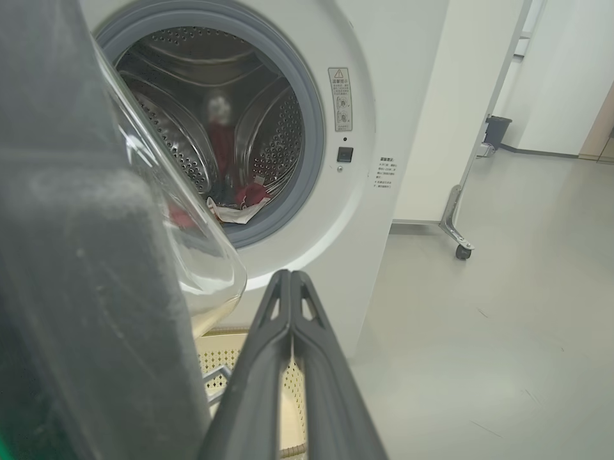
The Euclidean distance from the surface at (x=584, y=434) to the surface at (x=403, y=260) measures 659 mm.
The surface at (x=403, y=260) appears at a camera distance of 1180 mm.
As the crow flies, the surface at (x=561, y=259) to the surface at (x=559, y=349) is 759 mm.
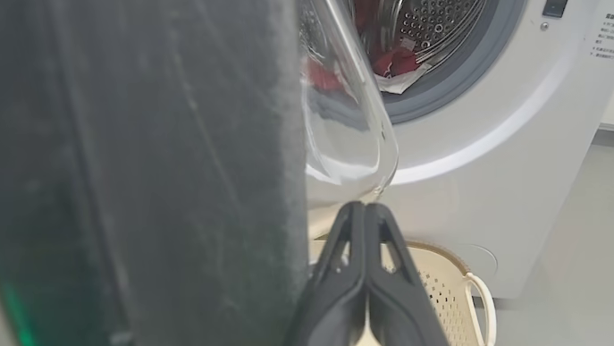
The Euclidean distance from the surface at (x=598, y=307) to the surface at (x=549, y=128) measures 449 mm.
The surface at (x=606, y=303) appears at a camera distance of 735 mm.
As the crow flies, the surface at (x=488, y=211) to the surface at (x=568, y=275) is 364 mm.
